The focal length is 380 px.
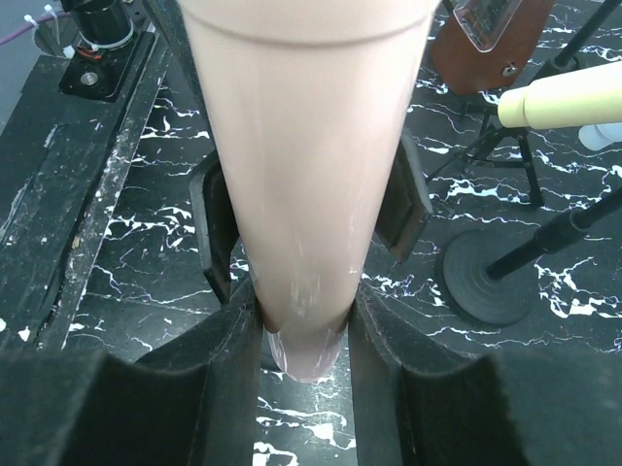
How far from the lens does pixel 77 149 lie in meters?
0.442

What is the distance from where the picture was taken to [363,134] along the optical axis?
73 mm

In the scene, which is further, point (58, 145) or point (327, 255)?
point (58, 145)

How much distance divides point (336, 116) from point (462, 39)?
19.77 inches

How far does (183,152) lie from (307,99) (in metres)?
0.419

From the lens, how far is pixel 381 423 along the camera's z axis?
76 millimetres

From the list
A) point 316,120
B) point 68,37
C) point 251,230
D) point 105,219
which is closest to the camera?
point 316,120

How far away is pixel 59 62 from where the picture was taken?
0.484m

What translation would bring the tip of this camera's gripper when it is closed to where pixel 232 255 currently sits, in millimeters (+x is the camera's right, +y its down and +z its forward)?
(-82, 0, 256)

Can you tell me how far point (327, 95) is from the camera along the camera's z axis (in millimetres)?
64

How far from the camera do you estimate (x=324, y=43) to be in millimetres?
57

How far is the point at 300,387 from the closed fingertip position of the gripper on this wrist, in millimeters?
243

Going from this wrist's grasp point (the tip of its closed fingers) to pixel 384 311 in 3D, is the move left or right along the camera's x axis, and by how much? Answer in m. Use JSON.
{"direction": "right", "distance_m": 0.022}

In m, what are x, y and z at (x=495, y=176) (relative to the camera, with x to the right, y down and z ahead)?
(0.228, -0.075, 0.470)

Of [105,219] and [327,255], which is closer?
[327,255]

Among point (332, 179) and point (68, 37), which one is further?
point (68, 37)

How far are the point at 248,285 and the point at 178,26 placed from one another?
81 mm

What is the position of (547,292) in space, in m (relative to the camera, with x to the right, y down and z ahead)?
(0.260, 0.062, 0.416)

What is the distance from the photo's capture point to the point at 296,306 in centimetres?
11.2

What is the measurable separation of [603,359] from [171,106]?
20.15 inches

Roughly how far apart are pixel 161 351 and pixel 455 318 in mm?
371

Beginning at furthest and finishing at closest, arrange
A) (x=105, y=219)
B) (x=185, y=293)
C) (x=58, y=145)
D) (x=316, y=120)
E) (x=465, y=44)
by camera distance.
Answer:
1. (x=465, y=44)
2. (x=58, y=145)
3. (x=105, y=219)
4. (x=185, y=293)
5. (x=316, y=120)

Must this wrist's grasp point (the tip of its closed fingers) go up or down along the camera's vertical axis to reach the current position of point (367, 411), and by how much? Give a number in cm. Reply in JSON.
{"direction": "down", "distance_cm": 2.3}

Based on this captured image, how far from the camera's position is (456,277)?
15.69 inches

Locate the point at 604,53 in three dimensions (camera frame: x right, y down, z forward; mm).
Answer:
(444, -278, 573)

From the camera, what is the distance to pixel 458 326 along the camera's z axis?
0.393 m

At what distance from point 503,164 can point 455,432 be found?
0.456 meters
